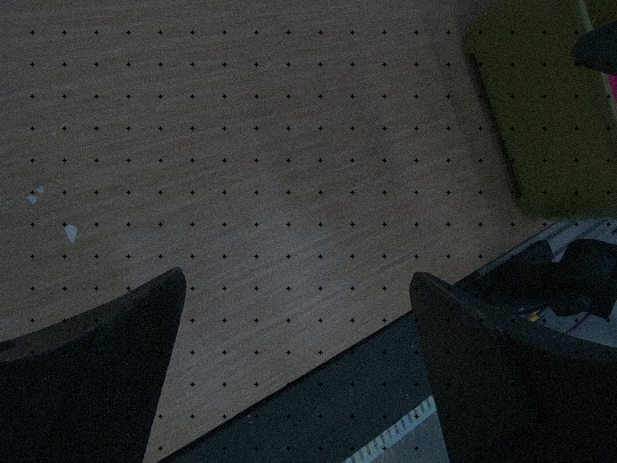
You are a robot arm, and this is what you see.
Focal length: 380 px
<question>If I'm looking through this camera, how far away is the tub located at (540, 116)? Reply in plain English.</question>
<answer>Roughly 19.7 inches from the viewpoint.</answer>
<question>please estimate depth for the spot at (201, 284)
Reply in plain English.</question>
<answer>Depth: 14.8 inches.</answer>
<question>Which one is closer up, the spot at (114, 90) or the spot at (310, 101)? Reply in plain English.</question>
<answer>The spot at (114, 90).</answer>
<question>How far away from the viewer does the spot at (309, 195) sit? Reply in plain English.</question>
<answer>Maybe 17.2 inches.</answer>
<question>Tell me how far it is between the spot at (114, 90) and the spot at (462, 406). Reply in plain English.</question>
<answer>I get 15.3 inches.</answer>
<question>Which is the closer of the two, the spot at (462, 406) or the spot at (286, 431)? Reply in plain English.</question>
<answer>The spot at (462, 406).</answer>
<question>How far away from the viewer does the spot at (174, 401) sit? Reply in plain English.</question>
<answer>Depth: 14.0 inches.</answer>
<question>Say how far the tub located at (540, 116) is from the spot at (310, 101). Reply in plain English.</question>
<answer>Looks like 12.2 inches.</answer>
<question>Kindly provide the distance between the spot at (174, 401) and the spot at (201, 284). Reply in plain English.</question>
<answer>I get 4.4 inches.</answer>
